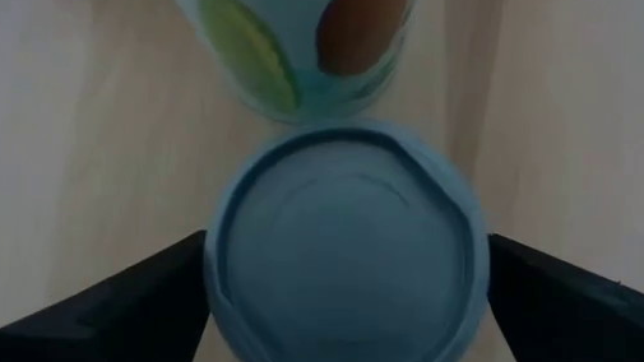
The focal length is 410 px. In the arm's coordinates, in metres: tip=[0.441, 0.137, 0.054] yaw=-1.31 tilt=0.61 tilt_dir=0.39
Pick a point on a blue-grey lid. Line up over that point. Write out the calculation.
Blue-grey lid: at (343, 258)
Going straight down, the gripper lands at: (358, 255)
Gap right in the image ≈ -0.003 m
Gap up in the image ≈ -0.002 m
Image right, in the arm's axes = (cos(yaw), sin(yaw)) = (cos(-1.31), sin(-1.31)) = (0.258, -0.966)
Image up, in the arm's axes = (-sin(yaw), cos(yaw)) = (0.966, 0.258)
Move = gap right × image right + gap up × image up = -0.003 × (0.258, -0.966) + (-0.002) × (0.966, 0.258) = (-0.003, 0.002) m
Target = tip + move = (0.441, 0.137) + (-0.003, 0.002) = (0.438, 0.139) m
Length of the move = √((-0.003)² + 0.002²) = 0.004 m
Already lined up (within 0.02 m)? 0.004 < 0.02, so yes
